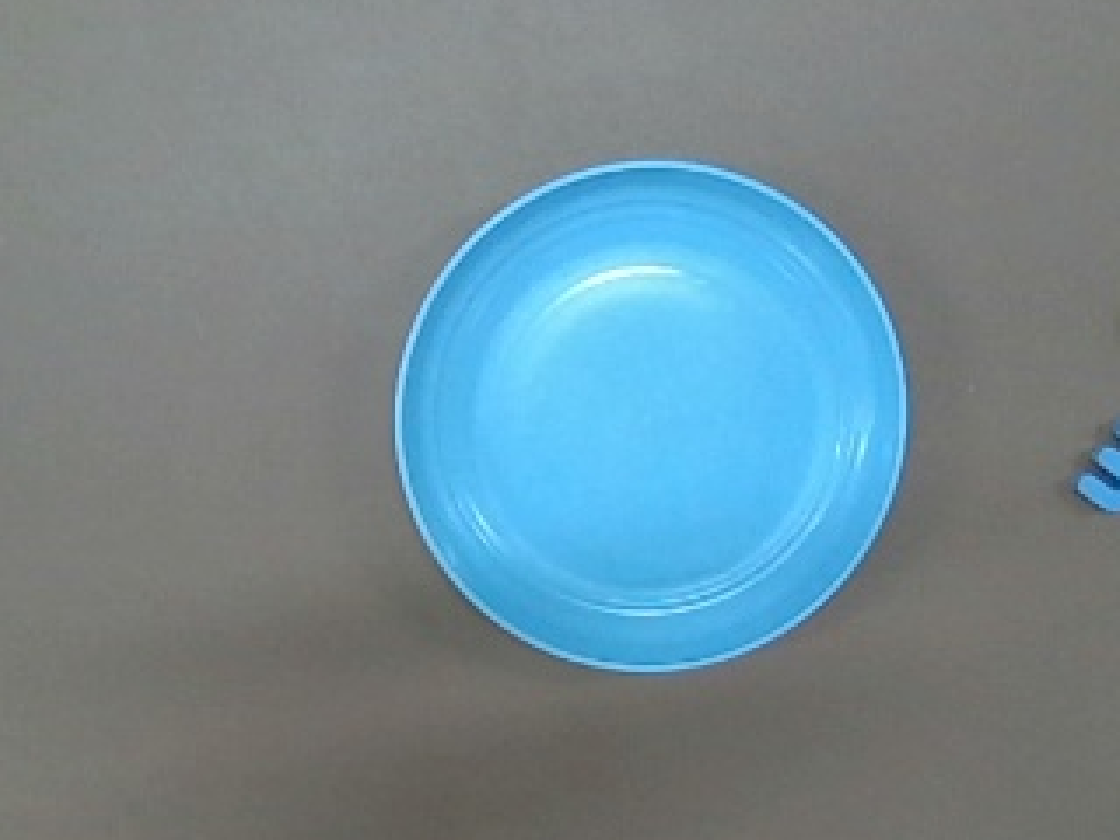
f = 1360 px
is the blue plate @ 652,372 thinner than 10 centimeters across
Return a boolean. false
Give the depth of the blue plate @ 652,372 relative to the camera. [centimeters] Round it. 54
